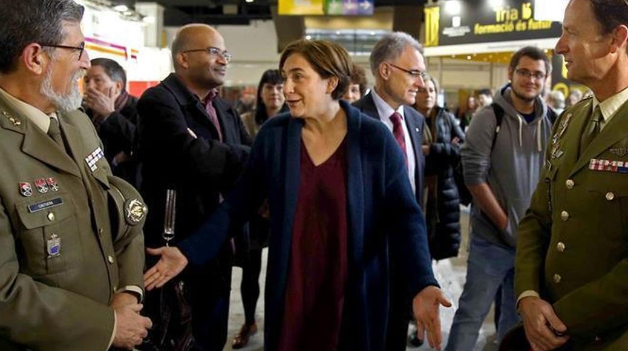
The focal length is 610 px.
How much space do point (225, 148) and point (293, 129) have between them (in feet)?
1.77

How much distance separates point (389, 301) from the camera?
219 cm

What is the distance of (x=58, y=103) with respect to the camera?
1.59 metres

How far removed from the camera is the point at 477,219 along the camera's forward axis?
10.4 ft

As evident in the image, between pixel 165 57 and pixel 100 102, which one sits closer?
pixel 100 102

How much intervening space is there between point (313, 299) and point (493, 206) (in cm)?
133

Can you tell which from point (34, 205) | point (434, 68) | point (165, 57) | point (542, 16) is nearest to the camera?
point (34, 205)

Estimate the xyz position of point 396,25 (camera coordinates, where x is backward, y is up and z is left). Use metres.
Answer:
(-17.93, 4.40, -2.42)

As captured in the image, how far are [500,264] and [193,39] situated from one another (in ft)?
5.98

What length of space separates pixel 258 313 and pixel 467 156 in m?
2.29

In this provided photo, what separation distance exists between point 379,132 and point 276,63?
17.8m

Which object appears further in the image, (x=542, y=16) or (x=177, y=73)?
(x=542, y=16)

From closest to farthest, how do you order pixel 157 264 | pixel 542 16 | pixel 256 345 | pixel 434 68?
pixel 157 264, pixel 542 16, pixel 256 345, pixel 434 68

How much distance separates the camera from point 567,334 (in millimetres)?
1630

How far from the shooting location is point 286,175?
203 cm

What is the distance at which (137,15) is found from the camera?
41.3 feet

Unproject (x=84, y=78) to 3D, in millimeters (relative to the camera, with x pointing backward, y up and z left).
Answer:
(-3988, 626, 1489)

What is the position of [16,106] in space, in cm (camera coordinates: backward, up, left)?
(-154, 17, 74)

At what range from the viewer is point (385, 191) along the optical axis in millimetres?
2051

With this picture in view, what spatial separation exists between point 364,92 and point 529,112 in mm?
1702

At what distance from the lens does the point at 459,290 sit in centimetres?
513

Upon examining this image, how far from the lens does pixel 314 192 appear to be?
204 cm
